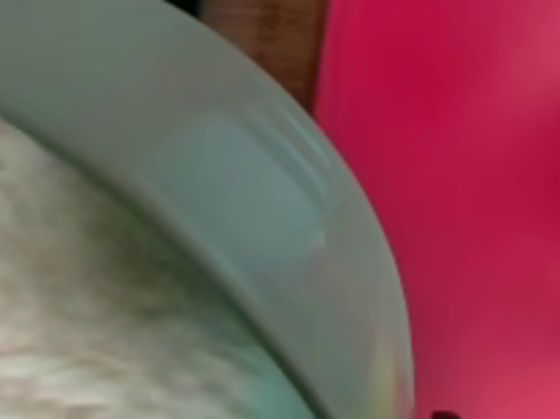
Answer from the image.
1. distance camera the point at (x=528, y=66)
Give it in cm. Say it as you would aloud.
Thirty-three centimetres
2. nearer the camera? the point at (x=309, y=106) or the point at (x=482, y=417)
The point at (x=309, y=106)
3. What's the depth of the point at (x=453, y=117) in this frame (cm)? Say it as you would aloud.
Thirty-two centimetres
4. Which one's further back, the point at (x=455, y=9) or the point at (x=545, y=341)?
The point at (x=545, y=341)
